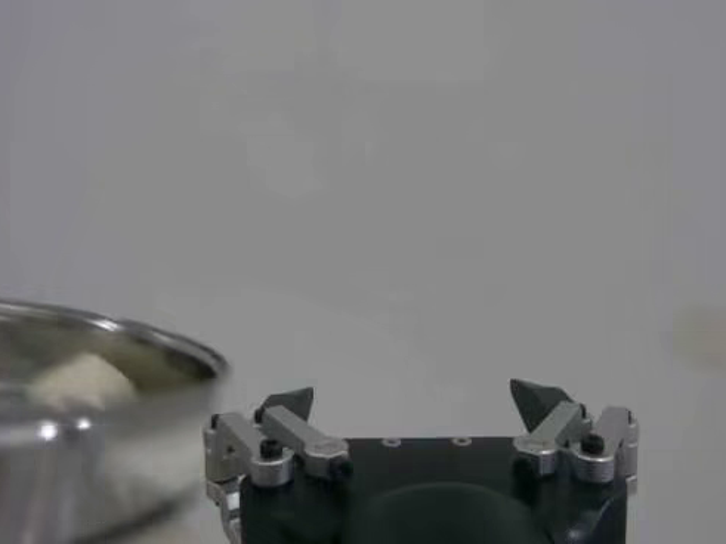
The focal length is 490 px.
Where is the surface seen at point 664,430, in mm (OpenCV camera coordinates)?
(333, 175, 510)

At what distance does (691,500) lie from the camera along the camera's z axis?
19.54 inches

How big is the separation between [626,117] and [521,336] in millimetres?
277

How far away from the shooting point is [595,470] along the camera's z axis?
0.470 ft

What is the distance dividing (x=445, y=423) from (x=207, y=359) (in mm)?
303

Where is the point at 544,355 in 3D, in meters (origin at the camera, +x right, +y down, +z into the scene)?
(0.211, 0.096, 0.550)

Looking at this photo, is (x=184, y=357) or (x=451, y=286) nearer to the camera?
(x=184, y=357)

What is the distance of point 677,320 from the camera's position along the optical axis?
51.6 centimetres

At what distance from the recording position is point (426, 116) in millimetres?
585

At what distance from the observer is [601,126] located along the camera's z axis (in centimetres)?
54.3

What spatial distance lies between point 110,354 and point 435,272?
352 millimetres

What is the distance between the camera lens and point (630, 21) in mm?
535

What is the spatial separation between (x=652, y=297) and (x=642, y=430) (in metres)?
0.149

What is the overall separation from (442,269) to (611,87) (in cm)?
28.3

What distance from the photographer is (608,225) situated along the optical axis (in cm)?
54.4

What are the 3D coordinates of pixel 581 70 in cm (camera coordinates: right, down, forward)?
(25.2, -23.2, 54.5)

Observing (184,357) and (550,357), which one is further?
(550,357)

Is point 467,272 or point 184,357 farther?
point 467,272

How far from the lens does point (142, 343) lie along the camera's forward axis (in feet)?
1.453

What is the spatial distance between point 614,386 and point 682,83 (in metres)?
0.348

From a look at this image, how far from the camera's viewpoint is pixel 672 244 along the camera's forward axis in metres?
0.525
